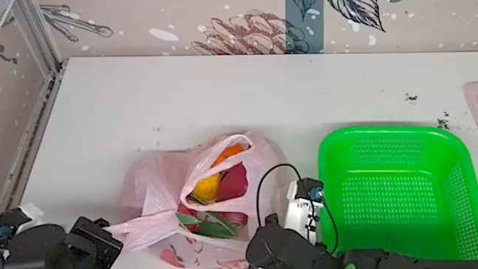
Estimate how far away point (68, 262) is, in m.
0.583
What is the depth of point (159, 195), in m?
0.801
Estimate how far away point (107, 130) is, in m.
1.124
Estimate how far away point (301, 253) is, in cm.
61.7
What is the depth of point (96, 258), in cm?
67.3
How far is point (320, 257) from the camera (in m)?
0.632
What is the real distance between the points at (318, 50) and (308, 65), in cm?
5.3
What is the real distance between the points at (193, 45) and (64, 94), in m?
0.308
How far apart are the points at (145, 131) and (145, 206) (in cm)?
37.1
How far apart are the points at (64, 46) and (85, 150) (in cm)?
31.2
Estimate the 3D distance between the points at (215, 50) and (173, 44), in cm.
10.0
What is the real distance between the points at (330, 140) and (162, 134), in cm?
36.2
